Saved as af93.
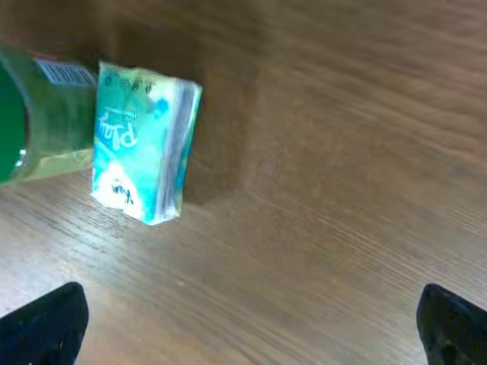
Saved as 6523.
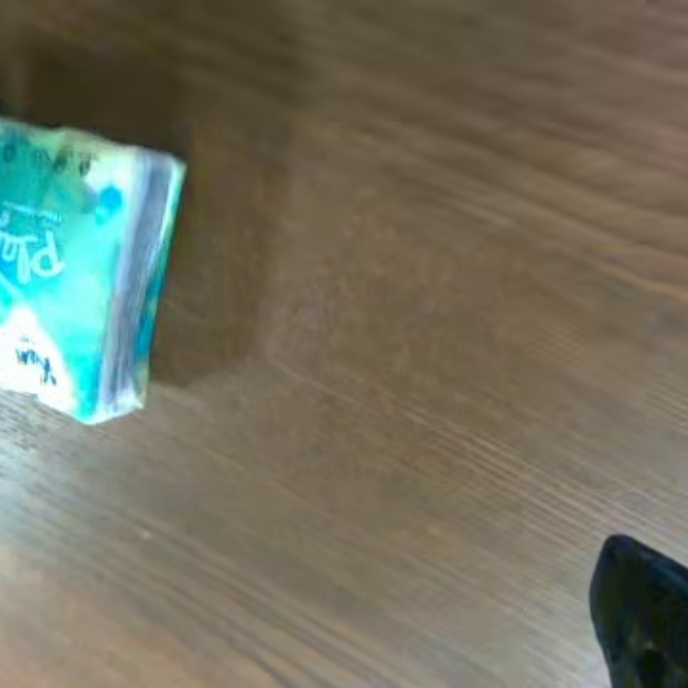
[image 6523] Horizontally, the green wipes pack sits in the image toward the left.
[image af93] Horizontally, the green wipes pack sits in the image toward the left.
